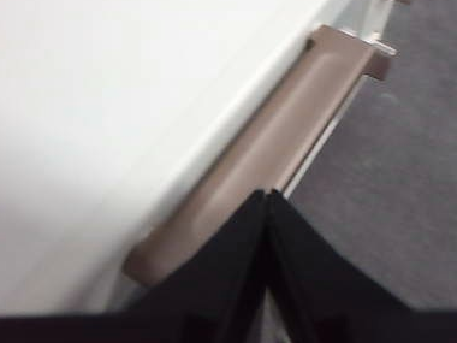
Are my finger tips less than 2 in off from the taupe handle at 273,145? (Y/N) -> N
